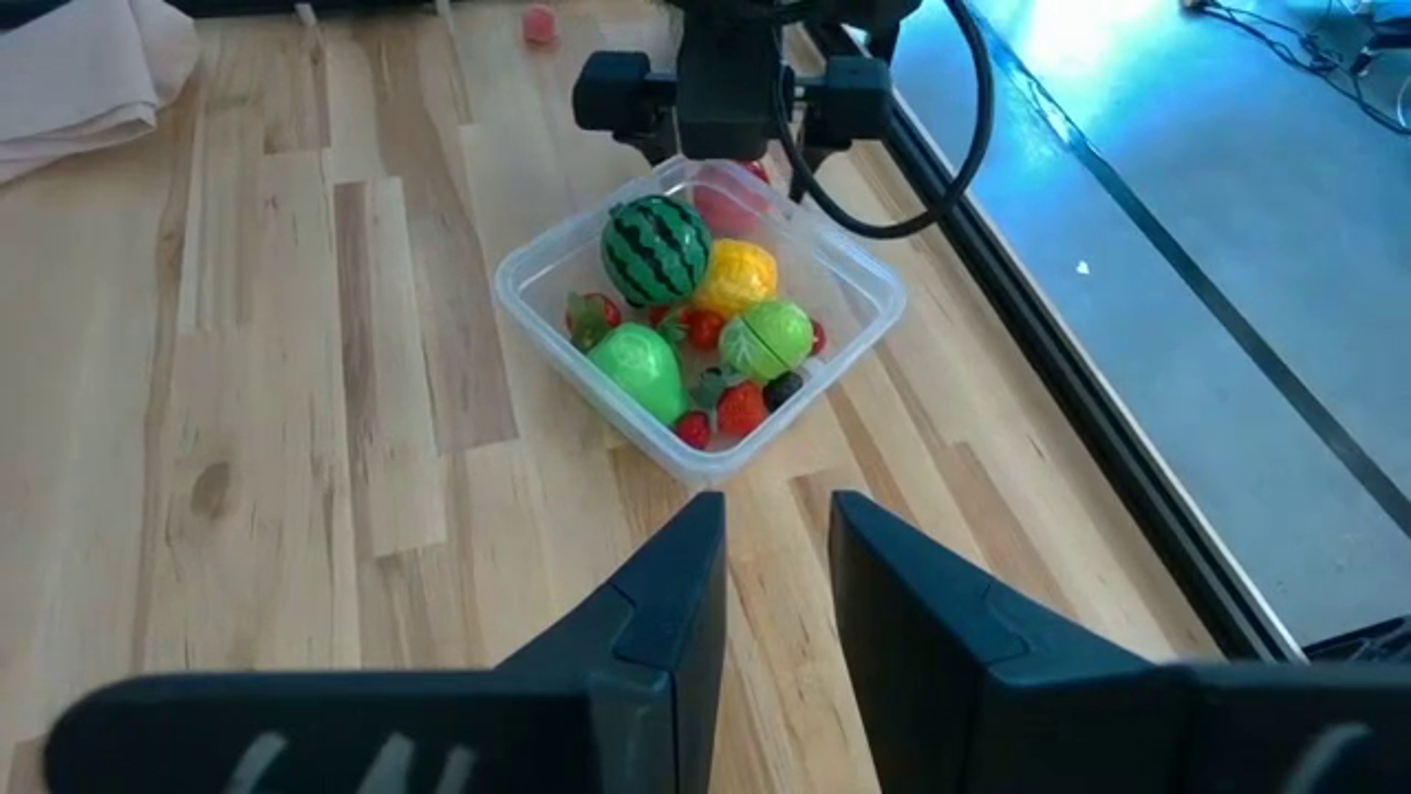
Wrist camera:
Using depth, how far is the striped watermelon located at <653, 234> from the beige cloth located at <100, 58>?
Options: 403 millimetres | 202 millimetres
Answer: 403 millimetres
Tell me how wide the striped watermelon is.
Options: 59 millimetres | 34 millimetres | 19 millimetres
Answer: 59 millimetres
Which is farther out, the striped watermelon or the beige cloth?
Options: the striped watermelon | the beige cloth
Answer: the beige cloth
